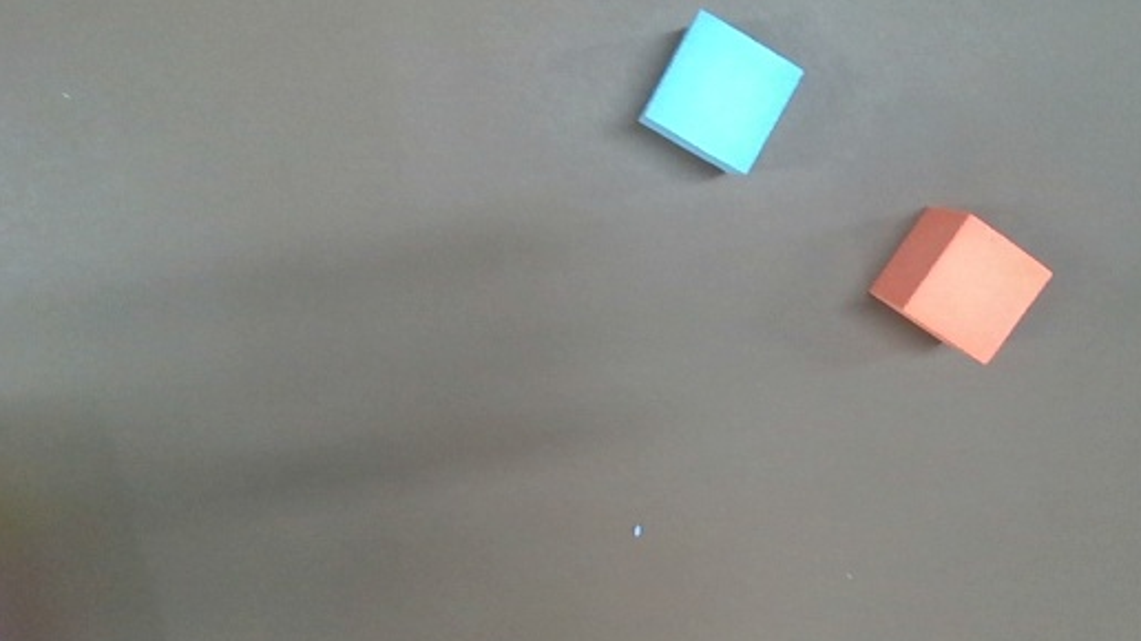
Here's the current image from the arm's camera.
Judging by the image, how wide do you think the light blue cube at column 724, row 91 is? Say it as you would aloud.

Six centimetres.

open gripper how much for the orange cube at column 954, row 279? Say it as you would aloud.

Eight centimetres.

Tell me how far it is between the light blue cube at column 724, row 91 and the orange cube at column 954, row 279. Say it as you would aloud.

Sixteen centimetres.

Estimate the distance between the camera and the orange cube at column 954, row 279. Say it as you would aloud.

Forty-six centimetres.

